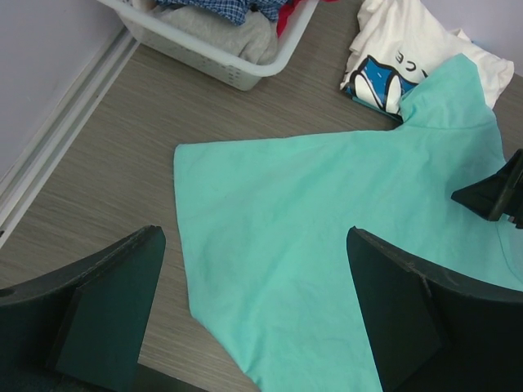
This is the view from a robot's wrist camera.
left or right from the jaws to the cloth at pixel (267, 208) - right
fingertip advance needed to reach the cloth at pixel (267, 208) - 0.192 metres
